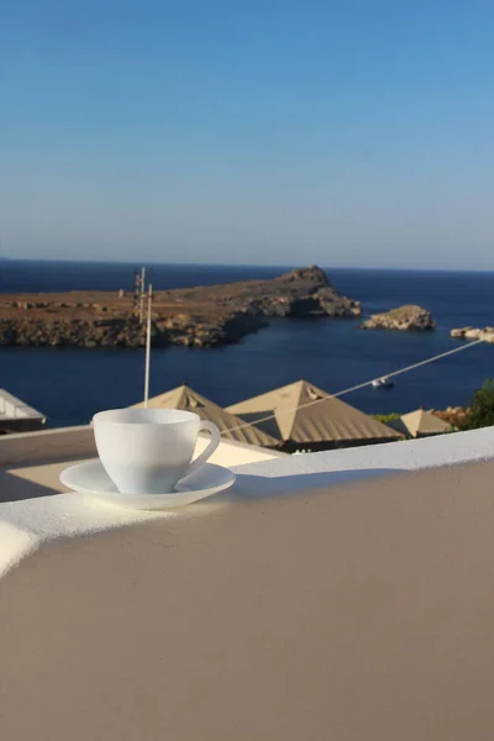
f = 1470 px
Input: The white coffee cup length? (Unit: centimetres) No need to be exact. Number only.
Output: 10
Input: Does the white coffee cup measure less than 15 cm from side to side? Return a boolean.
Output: True
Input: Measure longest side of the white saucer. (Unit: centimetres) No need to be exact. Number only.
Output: 15
